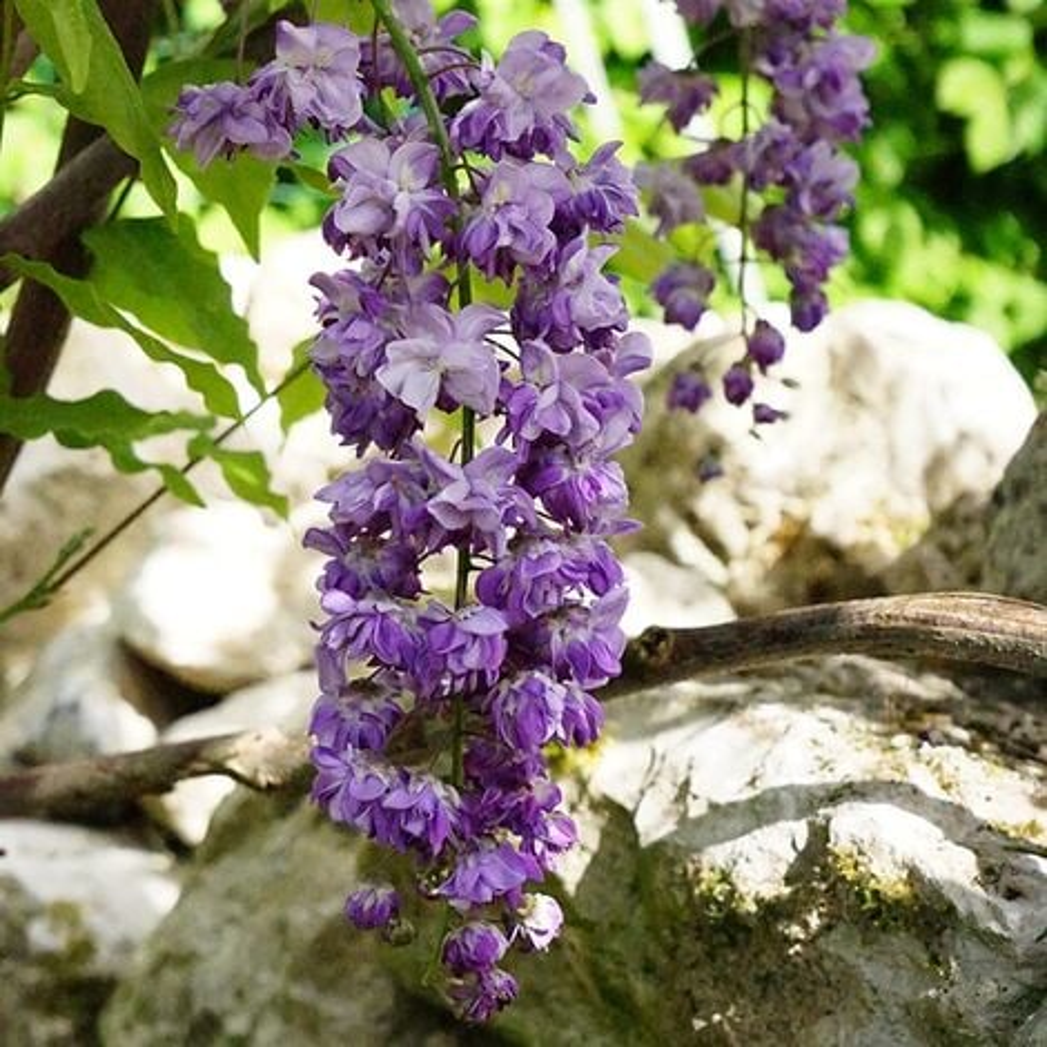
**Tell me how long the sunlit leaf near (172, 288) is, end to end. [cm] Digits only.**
8.3

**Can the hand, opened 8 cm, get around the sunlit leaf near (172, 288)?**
yes

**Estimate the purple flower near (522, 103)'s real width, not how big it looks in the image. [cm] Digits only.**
2.8

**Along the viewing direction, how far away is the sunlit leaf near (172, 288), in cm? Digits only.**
99.8

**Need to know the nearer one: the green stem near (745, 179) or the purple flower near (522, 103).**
purple flower

